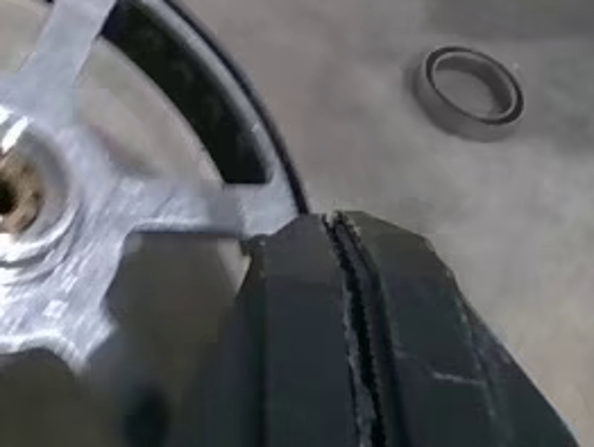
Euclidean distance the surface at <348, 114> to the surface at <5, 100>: 67 millimetres
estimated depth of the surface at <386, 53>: 158 millimetres
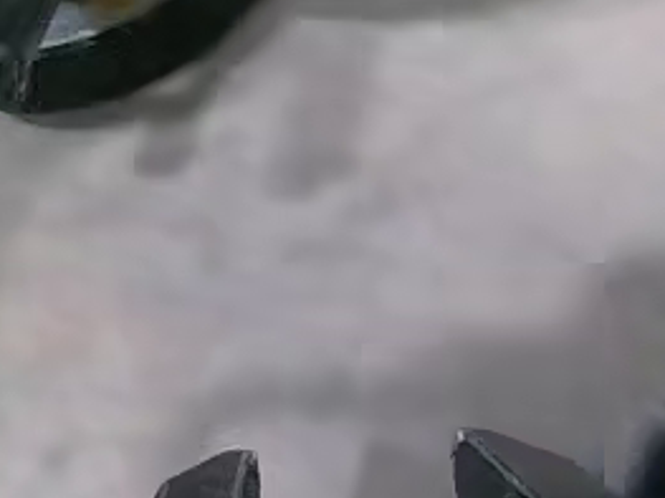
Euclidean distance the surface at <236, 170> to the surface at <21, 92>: 53 millimetres
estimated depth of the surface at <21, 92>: 152 millimetres
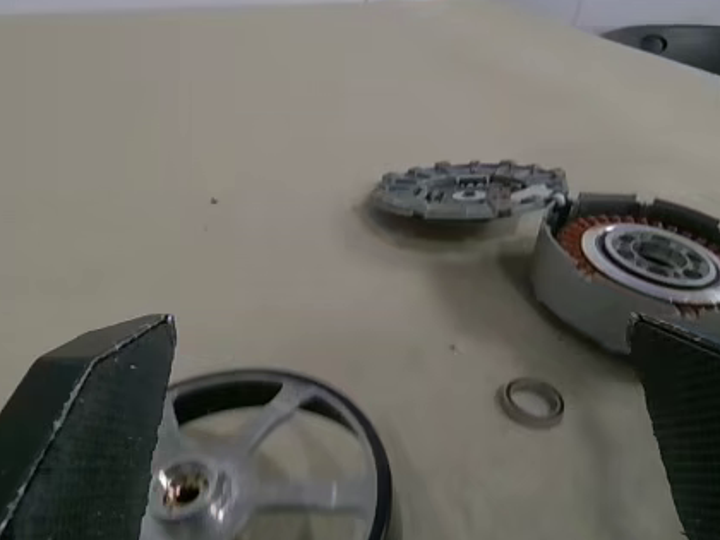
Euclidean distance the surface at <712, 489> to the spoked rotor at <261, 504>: 79 millimetres
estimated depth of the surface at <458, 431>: 198 millimetres
